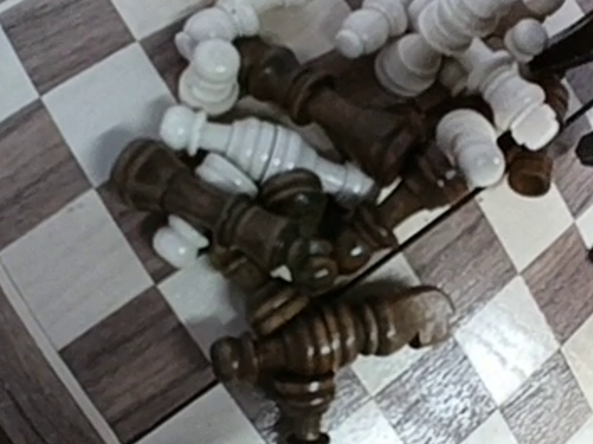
how far away is the spot at (217, 261) from the camera in this shot
Use centimetres. Answer: 13.6
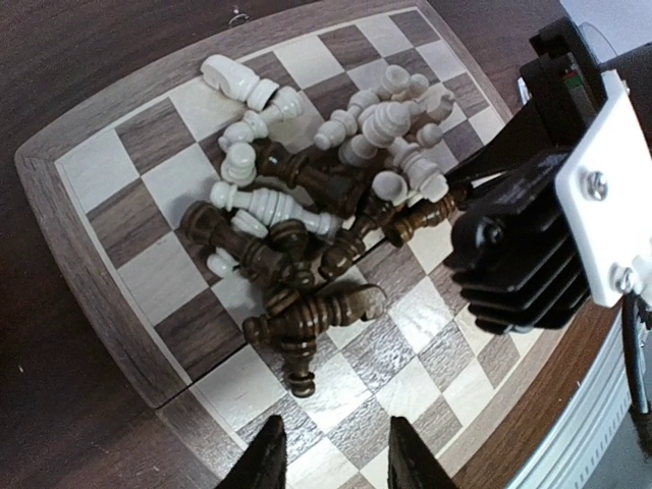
how far away is the spot at (431, 26) from the camera in this shot
Use centimetres. Answer: 20.5
